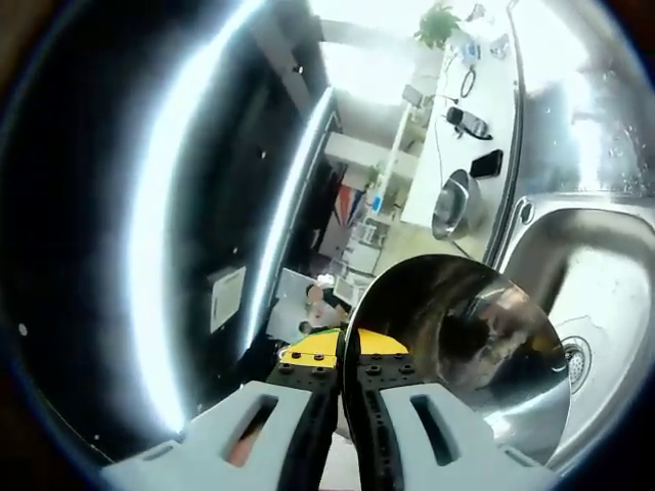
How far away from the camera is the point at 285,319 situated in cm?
433.1

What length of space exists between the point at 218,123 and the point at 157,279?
1.826 meters

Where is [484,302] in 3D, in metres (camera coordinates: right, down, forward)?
(0.143, 0.064, 0.164)

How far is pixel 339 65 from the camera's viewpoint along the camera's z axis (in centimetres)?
353.3

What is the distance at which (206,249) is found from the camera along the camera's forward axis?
2428 mm

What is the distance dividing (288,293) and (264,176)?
2437 millimetres

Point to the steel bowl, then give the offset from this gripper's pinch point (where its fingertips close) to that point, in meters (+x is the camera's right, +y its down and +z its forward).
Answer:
(461,348), offset (0.118, 0.053, 0.030)

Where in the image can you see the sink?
[604, 276]

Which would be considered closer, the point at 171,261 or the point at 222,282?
the point at 171,261

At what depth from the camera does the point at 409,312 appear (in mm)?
161

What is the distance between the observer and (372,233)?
5519 mm

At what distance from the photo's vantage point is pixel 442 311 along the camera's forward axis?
0.171 m

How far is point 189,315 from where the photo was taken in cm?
225.0

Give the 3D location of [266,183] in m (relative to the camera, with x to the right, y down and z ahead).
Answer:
(-1.147, -0.872, 3.468)

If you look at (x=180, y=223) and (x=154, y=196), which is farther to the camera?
(x=180, y=223)

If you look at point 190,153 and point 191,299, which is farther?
point 191,299

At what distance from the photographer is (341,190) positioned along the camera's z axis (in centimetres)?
554.5

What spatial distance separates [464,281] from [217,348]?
3.999 meters

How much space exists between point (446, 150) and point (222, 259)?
2995mm
